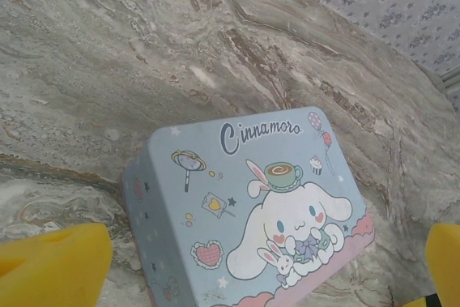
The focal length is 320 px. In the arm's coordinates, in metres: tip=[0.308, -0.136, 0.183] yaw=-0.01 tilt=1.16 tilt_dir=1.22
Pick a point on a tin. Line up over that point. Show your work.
Tin: at (252, 228)
Where the gripper would land: (112, 291)
Offset right in the picture ≈ 0.058 m
Offset up in the picture ≈ 0.034 m
Picture right, in the arm's axes = (cos(yaw), sin(yaw)) = (cos(-0.01), sin(-0.01)) = (1.000, -0.010)
Picture up, in the arm's axes = (-sin(yaw), cos(yaw)) = (0.010, 1.000)
Move = offset right × picture right + offset up × picture up = 0.058 × (1.000, -0.010) + 0.034 × (0.010, 1.000) = (0.058, 0.033) m
Target = tip + move = (0.308, -0.136) + (0.058, 0.033) = (0.366, -0.103) m
Distance to move = √(0.058² + 0.033²) = 0.067 m
Lined up before the move (within 0.02 m)? 0.067 ≥ 0.02, so no
